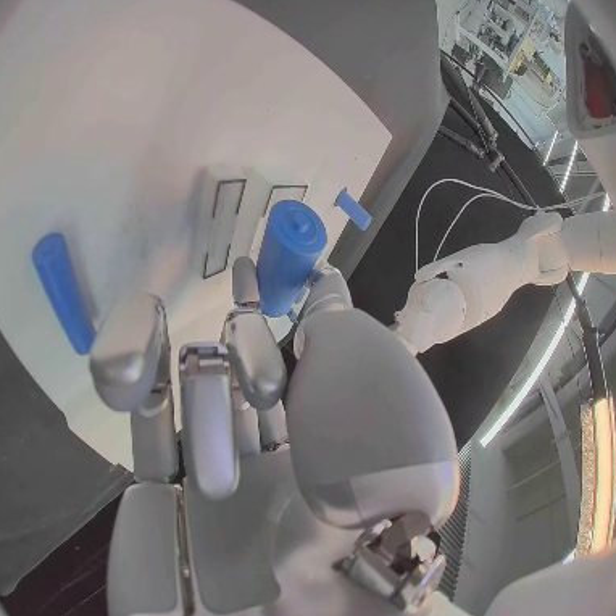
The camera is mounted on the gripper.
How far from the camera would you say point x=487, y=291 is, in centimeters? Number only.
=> 30.0
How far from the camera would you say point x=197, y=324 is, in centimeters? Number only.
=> 17.6
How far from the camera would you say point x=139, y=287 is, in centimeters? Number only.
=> 10.1
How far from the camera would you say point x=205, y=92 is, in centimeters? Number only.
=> 7.1
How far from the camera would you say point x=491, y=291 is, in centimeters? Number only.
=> 29.8
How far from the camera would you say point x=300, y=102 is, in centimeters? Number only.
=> 11.7
